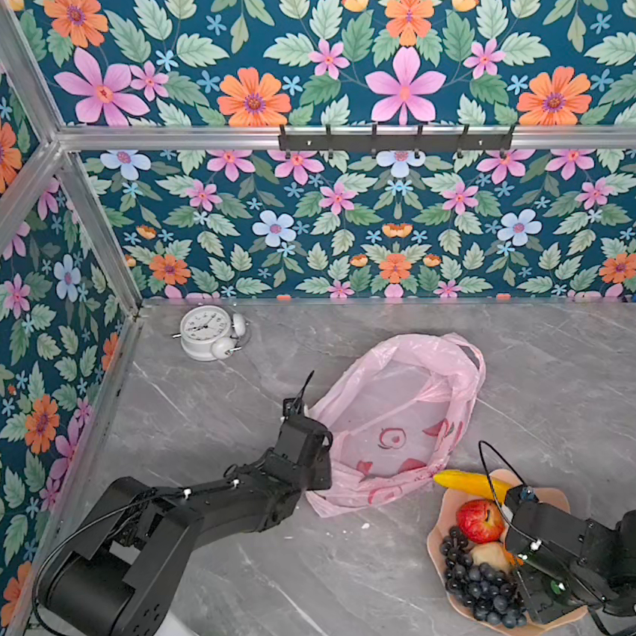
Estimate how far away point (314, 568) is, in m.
0.87
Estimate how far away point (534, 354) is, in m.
1.14
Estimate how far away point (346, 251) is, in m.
1.17
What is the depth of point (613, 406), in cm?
106.7
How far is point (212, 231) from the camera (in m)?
1.12
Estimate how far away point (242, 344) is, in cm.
112.8
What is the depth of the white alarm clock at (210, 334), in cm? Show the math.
Actual span ≈ 12.4 cm
Edges: (197, 361), (224, 307)
Span in the image = √((224 - 197)² + (361 - 307)²) = 60 px
Focal length ≈ 550 px
Distance from the camera = focal length · actual span / span in the image = 550 · 12.4 / 60 = 113.7 cm
